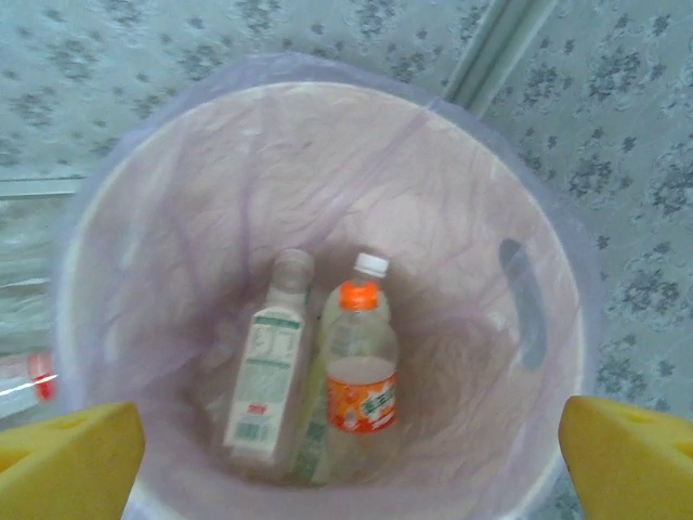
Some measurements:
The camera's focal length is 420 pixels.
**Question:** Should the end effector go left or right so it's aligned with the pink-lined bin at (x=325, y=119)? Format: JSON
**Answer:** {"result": "left"}

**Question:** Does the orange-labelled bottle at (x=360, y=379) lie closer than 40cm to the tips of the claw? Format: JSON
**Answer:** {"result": true}

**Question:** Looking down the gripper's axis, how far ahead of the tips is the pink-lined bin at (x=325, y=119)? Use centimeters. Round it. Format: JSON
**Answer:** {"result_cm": 23}

